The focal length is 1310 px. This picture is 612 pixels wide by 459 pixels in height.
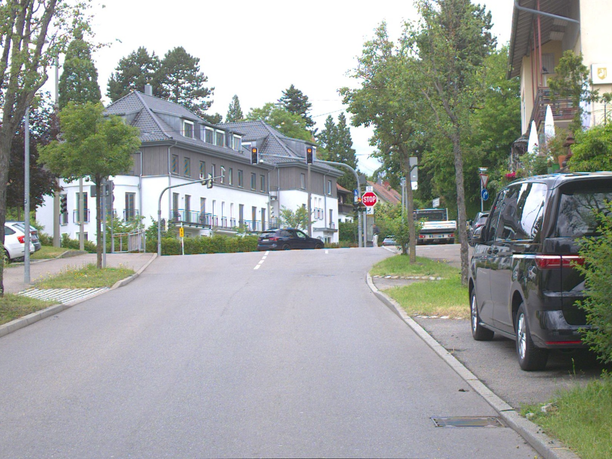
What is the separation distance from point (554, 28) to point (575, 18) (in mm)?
1310

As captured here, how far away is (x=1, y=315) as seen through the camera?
20.3 meters

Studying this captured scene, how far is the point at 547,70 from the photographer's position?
50.7m

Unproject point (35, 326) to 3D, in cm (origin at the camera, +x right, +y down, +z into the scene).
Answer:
(-404, 143, 1959)

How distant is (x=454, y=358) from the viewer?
14167 mm

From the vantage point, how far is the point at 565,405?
31.9 ft

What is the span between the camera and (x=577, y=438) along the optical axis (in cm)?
823

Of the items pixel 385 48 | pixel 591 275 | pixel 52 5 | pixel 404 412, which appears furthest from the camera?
pixel 385 48

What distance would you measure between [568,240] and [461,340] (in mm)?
4507

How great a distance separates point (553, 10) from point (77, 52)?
26.0 metres

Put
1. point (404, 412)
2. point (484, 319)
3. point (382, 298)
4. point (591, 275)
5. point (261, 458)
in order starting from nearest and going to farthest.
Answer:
point (261, 458) → point (591, 275) → point (404, 412) → point (484, 319) → point (382, 298)

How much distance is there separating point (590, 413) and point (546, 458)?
2.75 feet

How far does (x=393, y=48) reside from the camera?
3375 cm

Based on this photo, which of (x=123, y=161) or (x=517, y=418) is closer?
(x=517, y=418)

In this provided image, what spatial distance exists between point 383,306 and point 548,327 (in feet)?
35.1

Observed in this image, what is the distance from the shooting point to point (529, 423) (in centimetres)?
958

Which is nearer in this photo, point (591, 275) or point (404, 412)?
point (591, 275)

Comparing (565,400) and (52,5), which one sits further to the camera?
(52,5)

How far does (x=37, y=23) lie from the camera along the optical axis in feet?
75.3

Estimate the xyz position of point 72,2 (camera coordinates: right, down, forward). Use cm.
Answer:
(-410, -396, 2298)

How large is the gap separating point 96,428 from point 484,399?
11.1 feet

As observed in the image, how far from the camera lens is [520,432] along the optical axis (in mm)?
9440

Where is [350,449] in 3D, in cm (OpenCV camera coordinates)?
(30, 147, 884)
